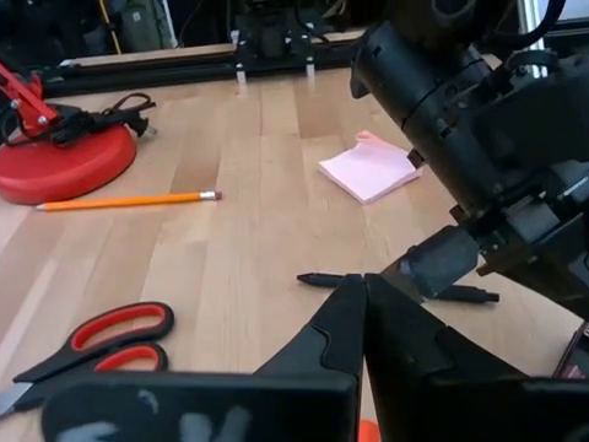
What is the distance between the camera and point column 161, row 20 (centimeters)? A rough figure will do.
Approximately 88 centimeters.
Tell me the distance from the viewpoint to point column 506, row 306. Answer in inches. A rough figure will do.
Maybe 11 inches.
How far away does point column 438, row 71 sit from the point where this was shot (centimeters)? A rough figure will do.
19 centimeters or so.
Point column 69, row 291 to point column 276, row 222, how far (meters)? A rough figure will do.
roughly 0.18 meters
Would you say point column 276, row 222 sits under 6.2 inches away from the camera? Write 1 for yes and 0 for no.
0
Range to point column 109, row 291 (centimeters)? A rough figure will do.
Maybe 32 centimeters.
